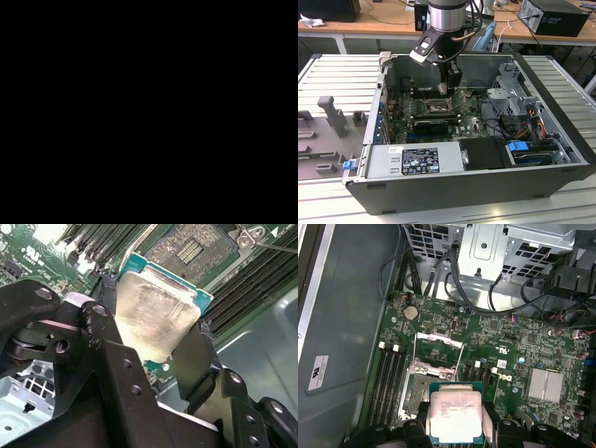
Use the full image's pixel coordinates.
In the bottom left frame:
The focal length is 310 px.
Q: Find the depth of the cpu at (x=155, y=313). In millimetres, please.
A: 146 mm
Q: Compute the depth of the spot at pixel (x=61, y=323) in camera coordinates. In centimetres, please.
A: 10.4 cm
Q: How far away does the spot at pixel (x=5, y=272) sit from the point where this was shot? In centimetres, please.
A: 25.4 cm
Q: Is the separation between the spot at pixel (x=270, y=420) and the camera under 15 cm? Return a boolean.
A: True
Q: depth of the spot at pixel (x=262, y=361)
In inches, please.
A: 10.0 in
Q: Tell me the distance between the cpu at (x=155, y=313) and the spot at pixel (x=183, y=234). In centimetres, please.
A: 11.7 cm
